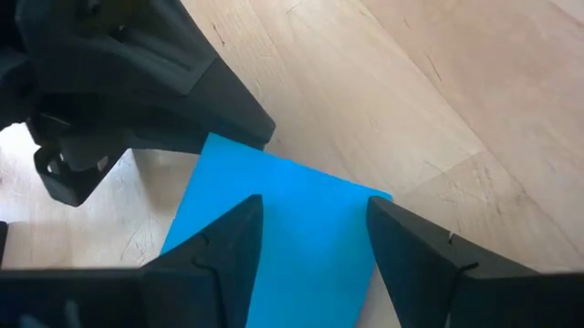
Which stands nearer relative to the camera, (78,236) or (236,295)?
(236,295)

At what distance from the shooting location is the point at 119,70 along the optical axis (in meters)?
0.094

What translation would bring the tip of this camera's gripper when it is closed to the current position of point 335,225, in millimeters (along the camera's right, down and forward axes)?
(5, 5, 2)

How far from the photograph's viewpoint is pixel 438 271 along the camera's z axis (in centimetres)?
6.5

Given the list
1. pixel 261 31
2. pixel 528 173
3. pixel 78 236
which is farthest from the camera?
pixel 78 236

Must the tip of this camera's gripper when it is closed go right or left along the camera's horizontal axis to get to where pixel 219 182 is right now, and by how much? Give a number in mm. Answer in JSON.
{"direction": "left", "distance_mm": 39}

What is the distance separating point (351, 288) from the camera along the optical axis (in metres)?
0.108

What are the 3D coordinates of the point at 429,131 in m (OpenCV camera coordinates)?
(0.052, -0.012, 0.113)

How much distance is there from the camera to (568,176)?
0.091 meters

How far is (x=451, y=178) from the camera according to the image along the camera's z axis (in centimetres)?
10.6

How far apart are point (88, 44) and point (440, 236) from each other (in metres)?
0.111

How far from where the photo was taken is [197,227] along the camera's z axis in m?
0.112

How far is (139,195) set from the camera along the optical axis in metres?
0.182

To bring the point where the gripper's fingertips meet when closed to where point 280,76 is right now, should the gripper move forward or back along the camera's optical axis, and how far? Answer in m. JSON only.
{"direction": "forward", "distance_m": 0.045}

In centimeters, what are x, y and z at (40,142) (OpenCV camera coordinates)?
(-11.1, -0.9, 13.0)

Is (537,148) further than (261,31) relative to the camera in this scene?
No

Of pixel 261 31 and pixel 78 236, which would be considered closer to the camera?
pixel 261 31

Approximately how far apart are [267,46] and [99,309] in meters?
0.153

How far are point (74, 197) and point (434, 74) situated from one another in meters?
0.180

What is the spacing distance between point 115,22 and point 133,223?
4.73 inches

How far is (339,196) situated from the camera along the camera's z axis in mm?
113

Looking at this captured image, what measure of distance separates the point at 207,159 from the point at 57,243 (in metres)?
0.175

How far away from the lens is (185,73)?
0.347 feet

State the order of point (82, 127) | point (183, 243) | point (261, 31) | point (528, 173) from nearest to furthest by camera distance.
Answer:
point (183, 243), point (528, 173), point (82, 127), point (261, 31)

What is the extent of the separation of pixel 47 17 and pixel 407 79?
0.395 ft

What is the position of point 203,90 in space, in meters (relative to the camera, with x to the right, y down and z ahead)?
(-0.032, -0.026, 0.107)

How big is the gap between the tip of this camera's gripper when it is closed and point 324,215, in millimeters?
4
